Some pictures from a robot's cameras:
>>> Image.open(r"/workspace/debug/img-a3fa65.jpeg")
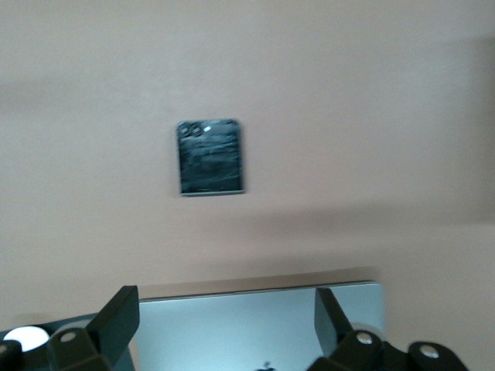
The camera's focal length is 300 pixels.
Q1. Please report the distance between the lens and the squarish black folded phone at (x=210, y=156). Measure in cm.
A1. About 34.9 cm.

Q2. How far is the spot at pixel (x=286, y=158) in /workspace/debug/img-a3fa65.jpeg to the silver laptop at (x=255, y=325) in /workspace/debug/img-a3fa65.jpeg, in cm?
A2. It comes to 20.6 cm.

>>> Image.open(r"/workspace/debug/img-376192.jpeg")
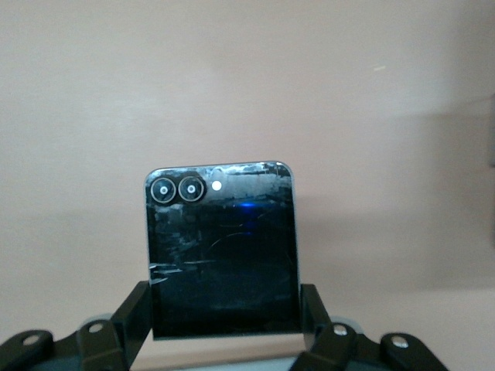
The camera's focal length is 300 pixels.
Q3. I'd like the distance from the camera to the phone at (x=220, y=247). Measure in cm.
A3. Close to 15.5 cm.

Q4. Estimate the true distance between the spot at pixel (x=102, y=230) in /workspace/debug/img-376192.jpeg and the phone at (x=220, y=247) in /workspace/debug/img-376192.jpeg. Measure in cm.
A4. Approximately 22.3 cm.

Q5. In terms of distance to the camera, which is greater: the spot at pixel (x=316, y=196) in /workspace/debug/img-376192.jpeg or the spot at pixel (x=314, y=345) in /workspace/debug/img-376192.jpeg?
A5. The spot at pixel (x=316, y=196) in /workspace/debug/img-376192.jpeg sits farther back.

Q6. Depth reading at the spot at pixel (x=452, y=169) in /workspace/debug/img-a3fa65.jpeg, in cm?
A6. Its depth is about 35.6 cm.

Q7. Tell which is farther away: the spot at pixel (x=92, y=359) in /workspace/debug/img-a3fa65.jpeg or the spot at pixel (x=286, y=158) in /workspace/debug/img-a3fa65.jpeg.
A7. The spot at pixel (x=286, y=158) in /workspace/debug/img-a3fa65.jpeg is further away.

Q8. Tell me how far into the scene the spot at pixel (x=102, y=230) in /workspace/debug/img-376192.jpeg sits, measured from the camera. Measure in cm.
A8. Estimated at 32.4 cm.

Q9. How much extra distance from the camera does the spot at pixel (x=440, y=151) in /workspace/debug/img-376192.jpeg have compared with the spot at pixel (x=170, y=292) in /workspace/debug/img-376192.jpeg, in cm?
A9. 20.0 cm, approximately.

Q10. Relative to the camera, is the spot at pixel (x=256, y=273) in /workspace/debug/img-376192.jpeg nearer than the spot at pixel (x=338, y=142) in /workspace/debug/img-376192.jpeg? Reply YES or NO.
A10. YES

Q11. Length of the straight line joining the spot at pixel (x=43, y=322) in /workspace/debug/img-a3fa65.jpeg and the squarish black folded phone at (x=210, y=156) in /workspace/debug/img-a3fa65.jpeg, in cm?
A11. 29.5 cm or so.

